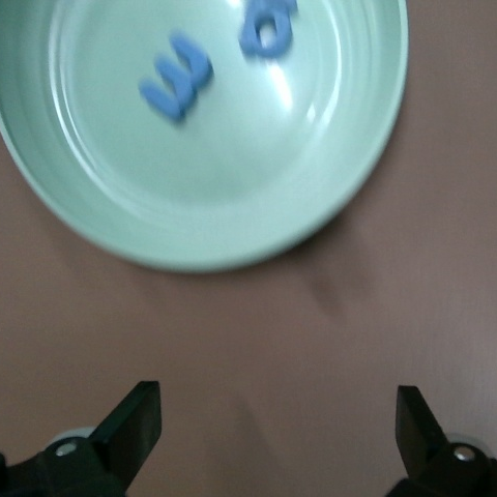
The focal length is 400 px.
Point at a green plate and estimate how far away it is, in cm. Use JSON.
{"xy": [93, 207], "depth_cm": 20.1}
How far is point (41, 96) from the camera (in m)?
0.203
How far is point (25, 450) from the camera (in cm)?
23.8
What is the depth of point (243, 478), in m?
0.229
